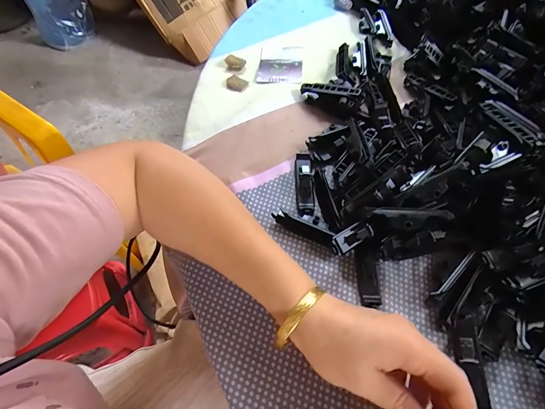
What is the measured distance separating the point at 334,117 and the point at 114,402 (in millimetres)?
409

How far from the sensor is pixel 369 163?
1.043 feet

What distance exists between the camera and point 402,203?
284mm

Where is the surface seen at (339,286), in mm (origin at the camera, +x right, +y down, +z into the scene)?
(61, 75, 290)

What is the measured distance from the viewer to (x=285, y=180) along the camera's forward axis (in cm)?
35.0

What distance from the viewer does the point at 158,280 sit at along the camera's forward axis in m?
0.931

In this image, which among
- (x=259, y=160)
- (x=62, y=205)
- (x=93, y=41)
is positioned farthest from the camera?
(x=93, y=41)

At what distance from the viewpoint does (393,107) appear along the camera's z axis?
39.2 cm

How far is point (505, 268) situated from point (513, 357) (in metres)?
0.074

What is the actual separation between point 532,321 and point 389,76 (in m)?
0.335

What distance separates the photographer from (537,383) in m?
0.259

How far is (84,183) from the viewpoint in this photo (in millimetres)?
239

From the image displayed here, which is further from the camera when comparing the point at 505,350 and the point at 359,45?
the point at 359,45

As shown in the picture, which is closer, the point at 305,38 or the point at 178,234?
the point at 178,234

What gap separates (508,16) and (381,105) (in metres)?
0.235

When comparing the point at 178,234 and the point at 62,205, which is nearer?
the point at 62,205

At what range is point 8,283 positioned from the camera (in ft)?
0.589

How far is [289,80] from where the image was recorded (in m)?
0.432

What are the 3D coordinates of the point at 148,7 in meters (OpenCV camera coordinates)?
(-0.664, -1.061, 1.704)

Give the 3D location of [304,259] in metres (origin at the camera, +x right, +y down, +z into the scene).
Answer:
(0.030, 0.053, 0.303)

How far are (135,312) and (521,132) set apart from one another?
3.331ft

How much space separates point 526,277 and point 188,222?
0.951ft

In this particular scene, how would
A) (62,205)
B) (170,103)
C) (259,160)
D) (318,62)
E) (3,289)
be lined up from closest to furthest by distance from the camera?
(3,289)
(62,205)
(259,160)
(318,62)
(170,103)
